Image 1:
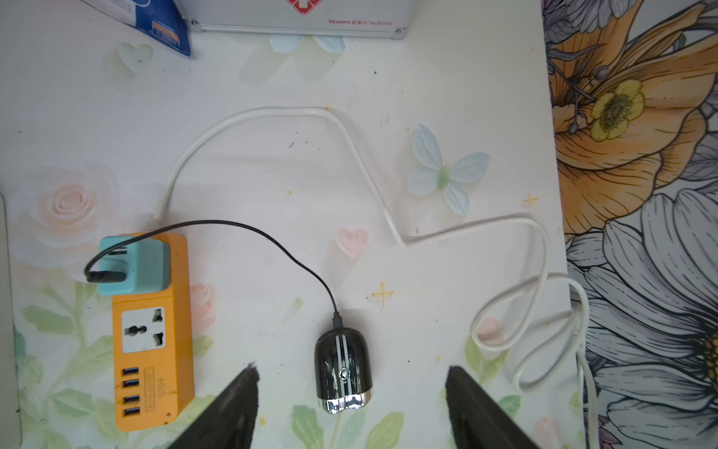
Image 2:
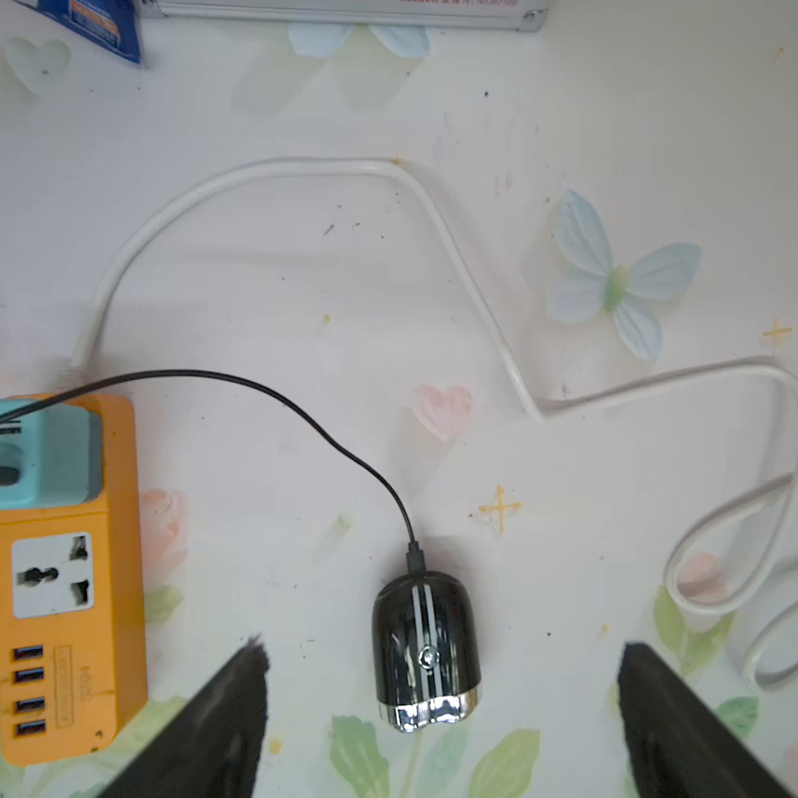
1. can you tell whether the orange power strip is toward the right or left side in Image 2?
Left
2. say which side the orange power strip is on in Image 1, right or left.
Left
